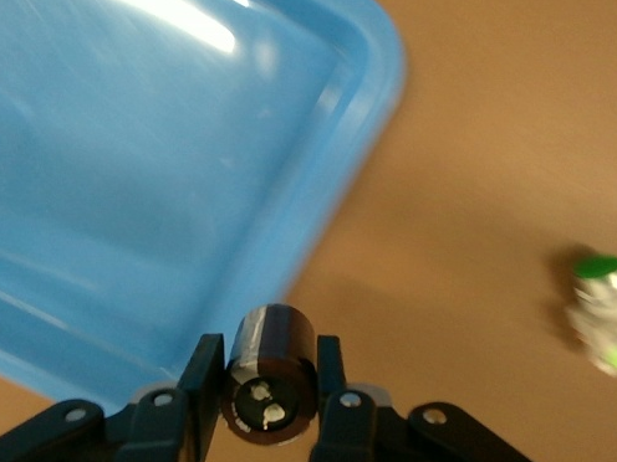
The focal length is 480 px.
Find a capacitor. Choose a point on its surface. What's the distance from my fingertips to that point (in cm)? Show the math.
Where the fingertips would meet: pixel (268, 381), depth ~ 16.4 cm
Capacitor: pixel (268, 407), depth ~ 14.5 cm
Forward = object depth - fingertip depth = 14.5 - 16.4 = -1.9 cm
Right of the fingertips ~ 0.1 cm
Down from the fingertips ~ 0.1 cm
Total distance = sqrt(forward**2 + right**2 + down**2) = sqrt((-1.9)**2 + 0.1**2 + 0.1**2) = 1.9 cm
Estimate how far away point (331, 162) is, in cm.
24.0
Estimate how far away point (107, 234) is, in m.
0.273
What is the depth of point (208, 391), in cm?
13.5
